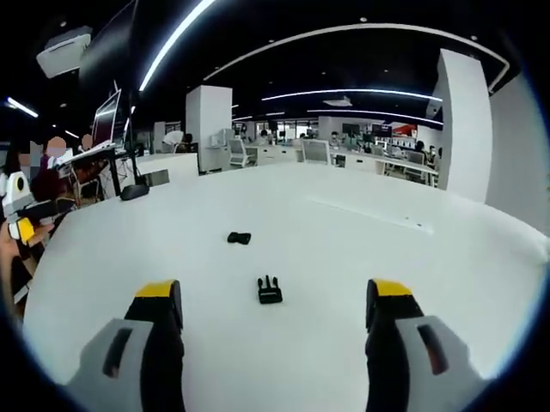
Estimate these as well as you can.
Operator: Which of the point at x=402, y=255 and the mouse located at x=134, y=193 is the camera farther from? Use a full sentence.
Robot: Of the point at x=402, y=255 and the mouse located at x=134, y=193, the more distant from the viewpoint is the mouse located at x=134, y=193.
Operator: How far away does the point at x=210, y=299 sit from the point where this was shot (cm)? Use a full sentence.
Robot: Relative to the camera, the point at x=210, y=299 sits at a depth of 13.9 cm.
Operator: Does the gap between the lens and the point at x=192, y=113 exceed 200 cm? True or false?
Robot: true
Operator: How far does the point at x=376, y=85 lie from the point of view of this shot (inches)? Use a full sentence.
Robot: The estimated depth of the point at x=376, y=85 from the camera is 126.7 in.
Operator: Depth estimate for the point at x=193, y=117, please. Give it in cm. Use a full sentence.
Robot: The camera is separated from the point at x=193, y=117 by 457.6 cm.
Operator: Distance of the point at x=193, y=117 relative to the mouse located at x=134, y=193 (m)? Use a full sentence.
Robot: From the mouse located at x=134, y=193 to the point at x=193, y=117 it is 5.306 m.
